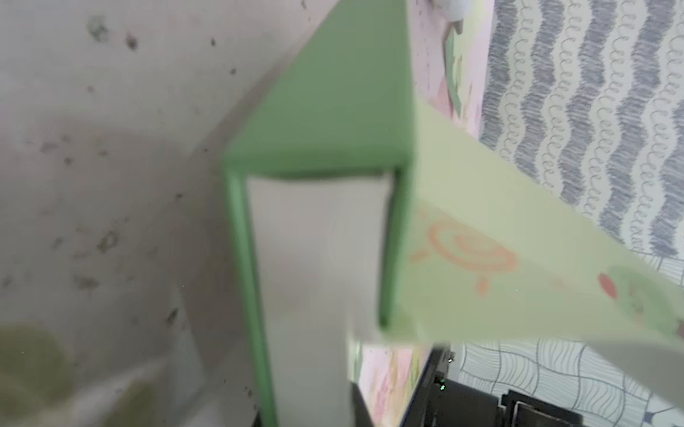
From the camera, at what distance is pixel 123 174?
2.76 inches

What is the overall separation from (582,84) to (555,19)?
9.0cm

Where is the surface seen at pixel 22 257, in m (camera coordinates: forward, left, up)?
(0.057, 0.049, -0.006)

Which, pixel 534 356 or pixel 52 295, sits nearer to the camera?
pixel 52 295

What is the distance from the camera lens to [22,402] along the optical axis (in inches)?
2.41

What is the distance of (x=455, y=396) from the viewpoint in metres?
0.39

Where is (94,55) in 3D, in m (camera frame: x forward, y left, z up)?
(0.061, 0.041, 0.025)

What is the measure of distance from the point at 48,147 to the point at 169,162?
0.02 meters

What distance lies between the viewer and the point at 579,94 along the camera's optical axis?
558mm

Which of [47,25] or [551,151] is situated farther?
[551,151]

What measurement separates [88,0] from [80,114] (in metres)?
0.02

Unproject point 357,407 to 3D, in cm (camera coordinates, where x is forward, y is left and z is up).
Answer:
(8.5, -0.3, -3.7)

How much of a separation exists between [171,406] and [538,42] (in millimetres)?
621

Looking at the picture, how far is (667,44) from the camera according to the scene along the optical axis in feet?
1.66

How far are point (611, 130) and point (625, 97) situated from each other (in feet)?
0.13

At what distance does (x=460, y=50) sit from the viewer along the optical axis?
1.105 feet

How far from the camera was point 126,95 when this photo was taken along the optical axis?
0.221ft

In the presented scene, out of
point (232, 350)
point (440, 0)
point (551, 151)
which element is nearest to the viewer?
point (232, 350)

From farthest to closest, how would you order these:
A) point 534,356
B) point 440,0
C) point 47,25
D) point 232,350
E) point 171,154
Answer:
point 534,356
point 440,0
point 232,350
point 171,154
point 47,25

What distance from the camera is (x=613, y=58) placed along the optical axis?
1.738 ft

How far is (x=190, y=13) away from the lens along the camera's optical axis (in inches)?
3.03
